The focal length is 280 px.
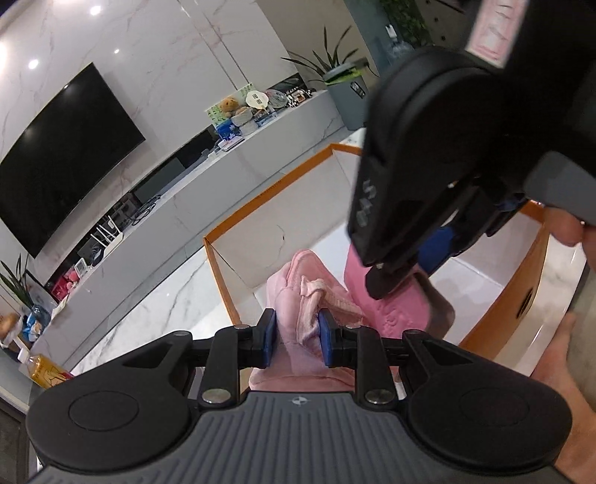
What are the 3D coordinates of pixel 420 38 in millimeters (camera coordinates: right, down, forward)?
(1086, -1861, 1747)

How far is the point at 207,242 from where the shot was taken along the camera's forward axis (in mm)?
340

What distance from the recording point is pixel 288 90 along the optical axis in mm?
1817

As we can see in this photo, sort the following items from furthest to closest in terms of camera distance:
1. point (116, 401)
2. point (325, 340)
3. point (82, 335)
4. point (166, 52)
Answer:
point (82, 335)
point (166, 52)
point (325, 340)
point (116, 401)

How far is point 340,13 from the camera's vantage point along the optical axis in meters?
1.63

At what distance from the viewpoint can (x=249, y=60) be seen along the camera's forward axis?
5.272ft

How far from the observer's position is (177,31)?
1.29 m

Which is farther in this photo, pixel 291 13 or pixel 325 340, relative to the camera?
pixel 291 13

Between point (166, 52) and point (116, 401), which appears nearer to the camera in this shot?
point (116, 401)

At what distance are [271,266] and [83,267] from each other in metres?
2.11

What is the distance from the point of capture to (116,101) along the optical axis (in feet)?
4.22

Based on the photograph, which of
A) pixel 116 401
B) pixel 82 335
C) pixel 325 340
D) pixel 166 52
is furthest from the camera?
pixel 82 335

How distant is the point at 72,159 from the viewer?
1.30m

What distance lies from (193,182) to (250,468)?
1.77 meters

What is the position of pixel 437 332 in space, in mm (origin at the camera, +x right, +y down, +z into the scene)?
(80, 49, 139)

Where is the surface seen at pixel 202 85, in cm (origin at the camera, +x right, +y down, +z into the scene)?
(-65.5, -110.0, 156.1)

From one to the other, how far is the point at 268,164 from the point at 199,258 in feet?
4.42

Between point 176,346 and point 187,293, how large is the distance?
1.451 ft

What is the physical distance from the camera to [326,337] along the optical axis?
0.11 m

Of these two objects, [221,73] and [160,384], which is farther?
[221,73]

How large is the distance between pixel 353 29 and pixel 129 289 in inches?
106.47

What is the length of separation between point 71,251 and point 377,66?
9.868ft

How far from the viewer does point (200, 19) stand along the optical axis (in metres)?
1.31
